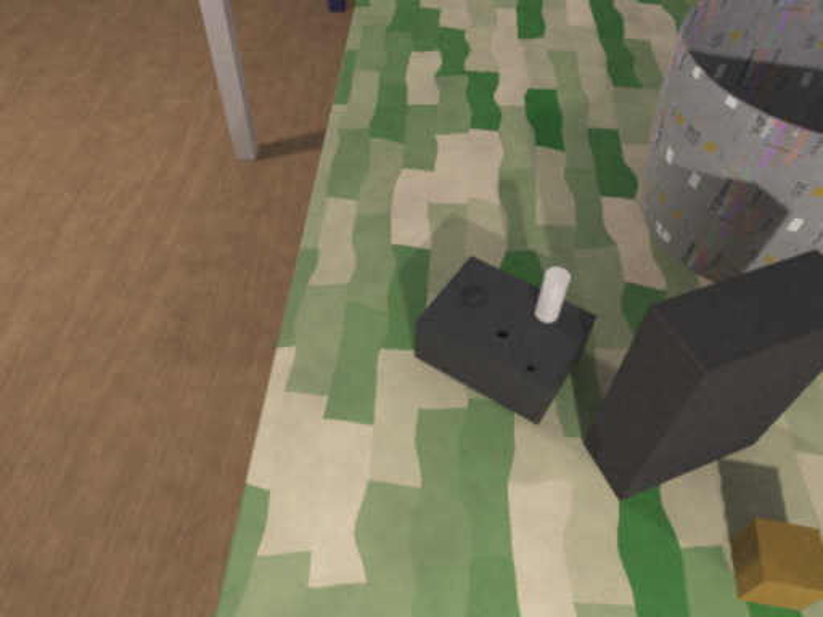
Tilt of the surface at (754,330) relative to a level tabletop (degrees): 0
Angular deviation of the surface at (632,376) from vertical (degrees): 0
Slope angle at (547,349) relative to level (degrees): 0
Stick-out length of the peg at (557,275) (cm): 4
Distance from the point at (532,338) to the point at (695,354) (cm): 15
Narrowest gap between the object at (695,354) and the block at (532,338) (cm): 3
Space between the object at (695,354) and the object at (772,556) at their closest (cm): 5
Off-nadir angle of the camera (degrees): 39
